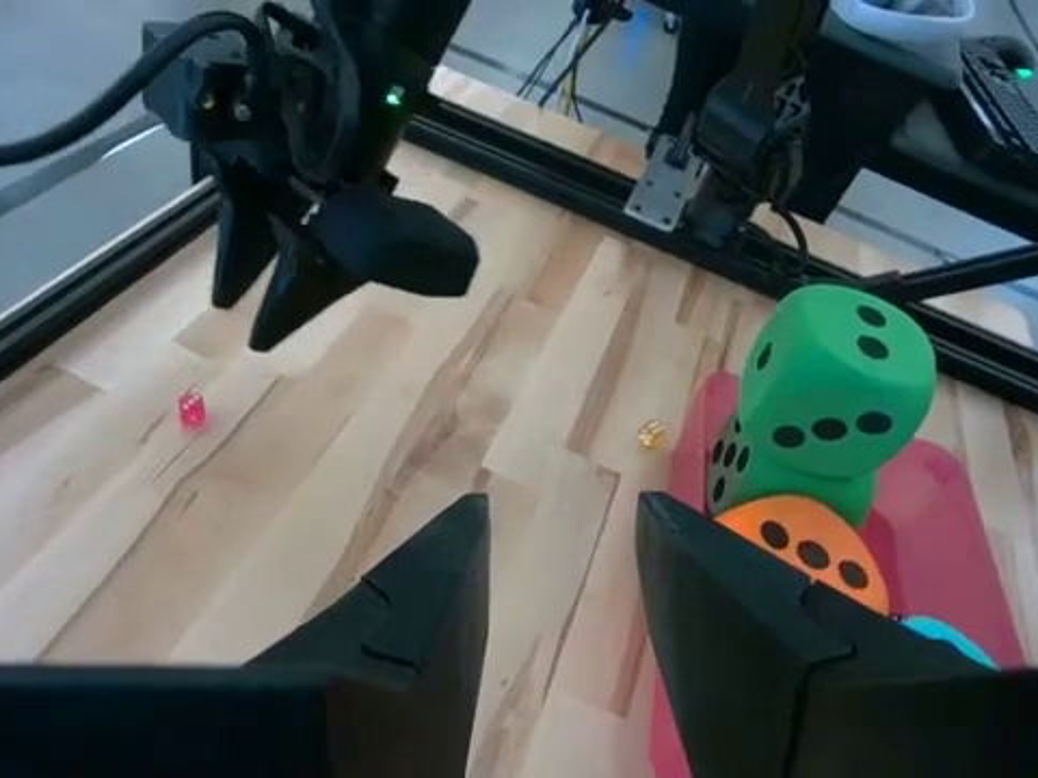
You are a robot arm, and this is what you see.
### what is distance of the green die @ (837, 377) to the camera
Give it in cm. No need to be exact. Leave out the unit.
34

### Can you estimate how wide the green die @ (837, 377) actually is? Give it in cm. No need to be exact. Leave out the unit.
9

